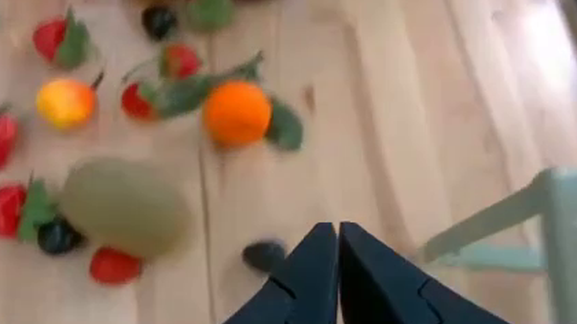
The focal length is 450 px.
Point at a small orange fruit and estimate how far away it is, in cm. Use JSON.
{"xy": [238, 111], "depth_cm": 28.3}
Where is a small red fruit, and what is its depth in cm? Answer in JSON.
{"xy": [116, 268], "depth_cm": 25.8}
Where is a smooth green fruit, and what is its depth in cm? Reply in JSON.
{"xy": [124, 207], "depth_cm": 24.8}
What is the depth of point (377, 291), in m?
0.07
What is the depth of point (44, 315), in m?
0.26
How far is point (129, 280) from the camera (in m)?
0.27
